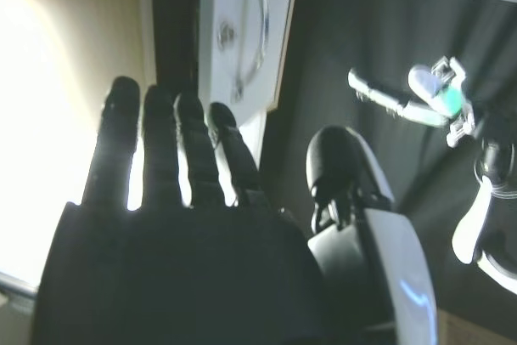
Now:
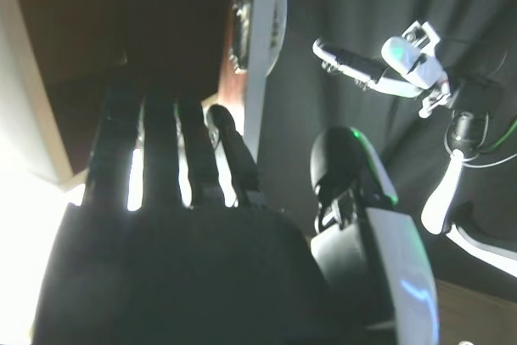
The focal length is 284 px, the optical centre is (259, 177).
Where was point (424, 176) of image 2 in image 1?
[456, 209]
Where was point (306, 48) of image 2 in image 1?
[344, 79]
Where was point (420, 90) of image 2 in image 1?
[446, 119]
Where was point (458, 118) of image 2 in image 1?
[486, 148]
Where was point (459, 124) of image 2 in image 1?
[487, 153]
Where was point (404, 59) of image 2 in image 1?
[434, 88]
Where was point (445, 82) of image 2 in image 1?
[470, 112]
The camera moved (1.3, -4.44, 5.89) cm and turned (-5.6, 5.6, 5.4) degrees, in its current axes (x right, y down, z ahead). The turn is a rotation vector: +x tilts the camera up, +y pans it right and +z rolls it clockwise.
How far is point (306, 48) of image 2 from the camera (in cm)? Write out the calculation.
In image 1: (344, 79)
Lens distortion: small
With the camera's turn undone = (344, 79) rotated by (5.6, -5.6, -5.4) degrees = (306, 43)
Disparity in y = 43 - 48 = -5 px, too small to triangulate
Depth by eye ≈ 92.8 cm
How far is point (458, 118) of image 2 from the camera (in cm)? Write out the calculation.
In image 1: (486, 148)
Lens distortion: too large to triangulate
Depth by eye ≈ 50.8 cm
